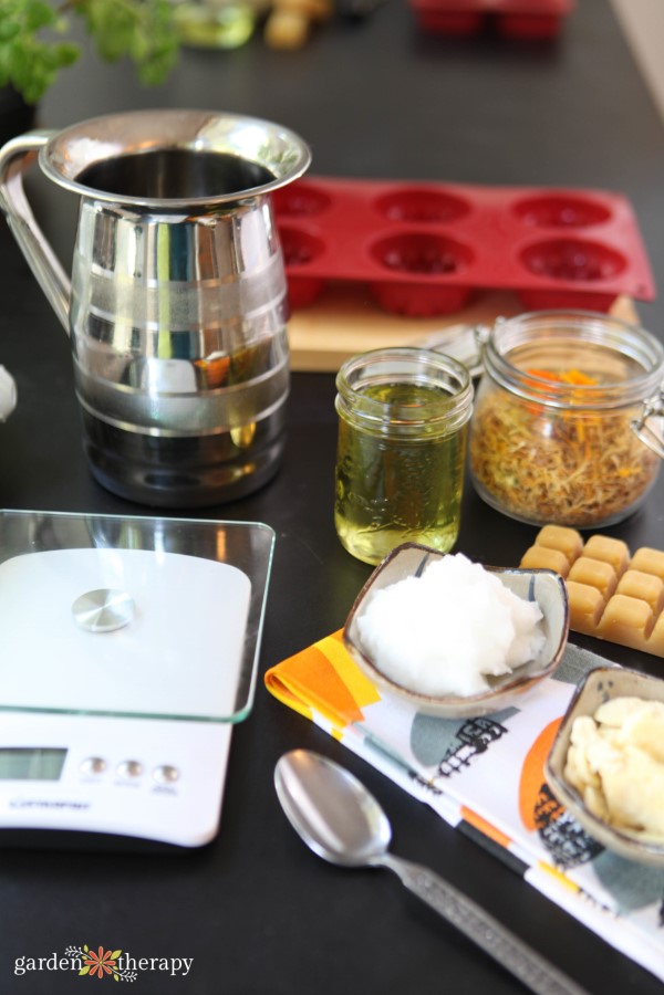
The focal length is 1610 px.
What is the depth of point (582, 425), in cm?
80.8
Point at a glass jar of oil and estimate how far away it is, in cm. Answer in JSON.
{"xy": [401, 449], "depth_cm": 76.8}
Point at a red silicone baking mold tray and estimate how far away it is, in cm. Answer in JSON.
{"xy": [460, 243], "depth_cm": 102.3}
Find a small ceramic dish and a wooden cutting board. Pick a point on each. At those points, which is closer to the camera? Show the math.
Small ceramic dish: pixel (498, 684), depth ≈ 69.2 cm
Wooden cutting board: pixel (384, 328), depth ≈ 99.5 cm
Compare the depths: 69.2 < 99.5
Closer to the camera: small ceramic dish
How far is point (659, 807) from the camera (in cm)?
62.9
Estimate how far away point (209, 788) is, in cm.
65.1
